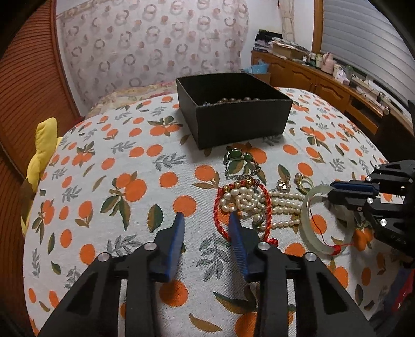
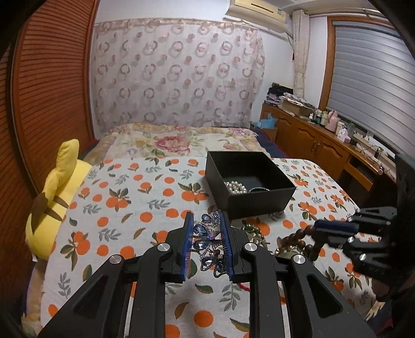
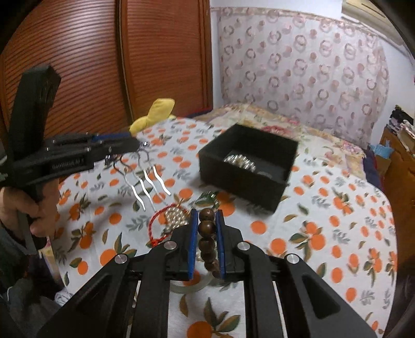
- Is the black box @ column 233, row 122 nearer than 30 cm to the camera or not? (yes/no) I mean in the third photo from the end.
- Yes.
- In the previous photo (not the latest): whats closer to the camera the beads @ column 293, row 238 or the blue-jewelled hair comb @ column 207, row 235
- The blue-jewelled hair comb is the nearer one.
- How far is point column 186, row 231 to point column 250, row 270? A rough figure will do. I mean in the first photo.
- Just about 7 cm.
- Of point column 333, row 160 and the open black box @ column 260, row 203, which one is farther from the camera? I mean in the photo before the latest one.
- Point column 333, row 160 is more distant.
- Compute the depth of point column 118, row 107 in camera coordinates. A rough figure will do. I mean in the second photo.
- 171 cm from the camera.
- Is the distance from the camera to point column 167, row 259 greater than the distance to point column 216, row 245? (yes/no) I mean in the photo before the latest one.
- No.
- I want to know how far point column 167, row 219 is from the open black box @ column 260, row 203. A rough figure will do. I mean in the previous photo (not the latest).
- Estimated: 14 cm.
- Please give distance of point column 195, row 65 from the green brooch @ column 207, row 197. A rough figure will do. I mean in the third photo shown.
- ~120 cm
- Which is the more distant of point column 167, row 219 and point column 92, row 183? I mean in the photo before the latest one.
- The more distant is point column 92, row 183.
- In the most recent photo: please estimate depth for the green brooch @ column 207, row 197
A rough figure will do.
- Estimated at 23 cm.
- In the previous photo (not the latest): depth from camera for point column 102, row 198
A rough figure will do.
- Estimated at 25 cm.
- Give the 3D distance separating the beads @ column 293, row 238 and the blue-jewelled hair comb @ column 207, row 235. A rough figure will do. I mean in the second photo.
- About 13 cm, straight-line.
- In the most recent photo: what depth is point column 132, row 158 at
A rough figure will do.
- Roughly 32 cm.
